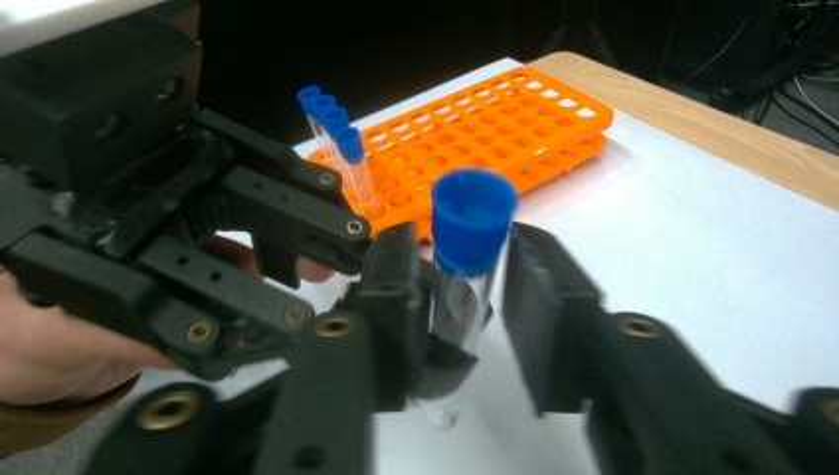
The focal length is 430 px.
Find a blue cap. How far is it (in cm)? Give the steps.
Location: (473, 248)
Edge pixels: (474, 169), (474, 274)
Size in the image = 274 - 169 = 105 px
Actual size ≈ 2.3 cm
Distance from the camera = focal length × actual size / size in the image = 430 × 2.3 / 105 = 9.4 cm
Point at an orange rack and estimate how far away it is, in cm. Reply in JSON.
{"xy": [517, 125], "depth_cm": 36.0}
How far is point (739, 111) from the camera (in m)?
1.420
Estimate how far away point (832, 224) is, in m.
0.304
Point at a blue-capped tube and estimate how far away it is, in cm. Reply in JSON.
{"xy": [347, 137], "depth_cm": 26.2}
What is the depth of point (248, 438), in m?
0.064
